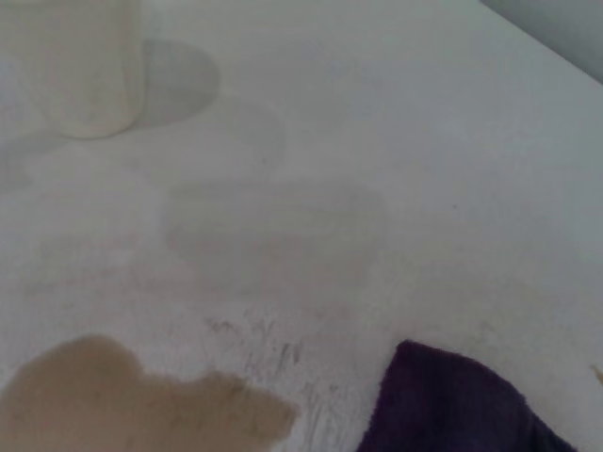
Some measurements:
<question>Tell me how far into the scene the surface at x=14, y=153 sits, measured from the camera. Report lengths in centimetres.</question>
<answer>Approximately 27.1 cm.</answer>
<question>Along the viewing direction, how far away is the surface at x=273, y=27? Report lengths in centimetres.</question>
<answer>It's about 34.6 cm away.</answer>
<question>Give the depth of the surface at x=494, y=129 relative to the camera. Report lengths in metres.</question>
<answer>Looks like 0.314 m.</answer>
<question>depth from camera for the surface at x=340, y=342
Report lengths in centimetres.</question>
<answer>It's roughly 23.2 cm from the lens.</answer>
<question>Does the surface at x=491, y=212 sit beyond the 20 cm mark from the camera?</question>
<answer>Yep.</answer>
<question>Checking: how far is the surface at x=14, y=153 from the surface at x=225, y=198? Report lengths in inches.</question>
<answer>4.0 in</answer>
